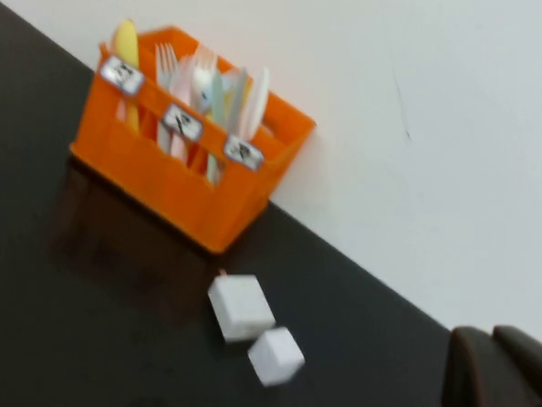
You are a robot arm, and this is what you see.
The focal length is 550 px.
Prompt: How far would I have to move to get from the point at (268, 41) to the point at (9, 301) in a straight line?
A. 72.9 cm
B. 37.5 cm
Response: B.

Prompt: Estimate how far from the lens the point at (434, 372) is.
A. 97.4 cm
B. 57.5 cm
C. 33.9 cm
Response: B.

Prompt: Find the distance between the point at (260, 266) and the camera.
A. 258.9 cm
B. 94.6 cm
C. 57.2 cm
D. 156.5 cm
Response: C.

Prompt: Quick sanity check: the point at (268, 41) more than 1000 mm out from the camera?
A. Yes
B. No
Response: B.

